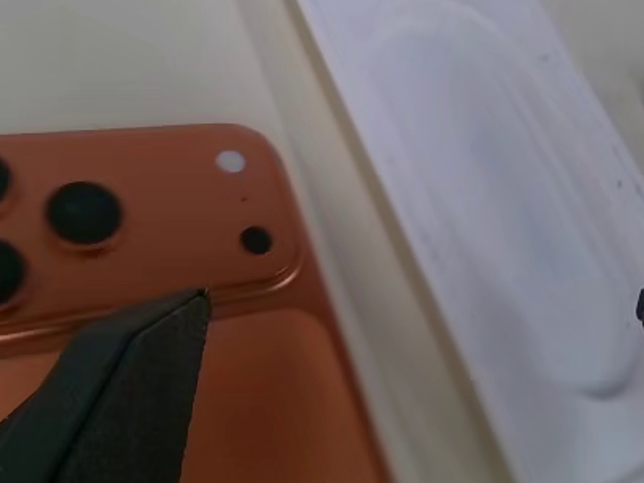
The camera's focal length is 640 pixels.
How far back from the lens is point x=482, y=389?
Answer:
5.8 inches
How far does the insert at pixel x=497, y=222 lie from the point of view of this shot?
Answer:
6.9 inches
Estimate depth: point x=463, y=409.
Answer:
5.6 inches
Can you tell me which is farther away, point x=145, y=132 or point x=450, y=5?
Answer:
point x=450, y=5
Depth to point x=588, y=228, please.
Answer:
7.3 inches
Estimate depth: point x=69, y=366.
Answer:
2.8 inches
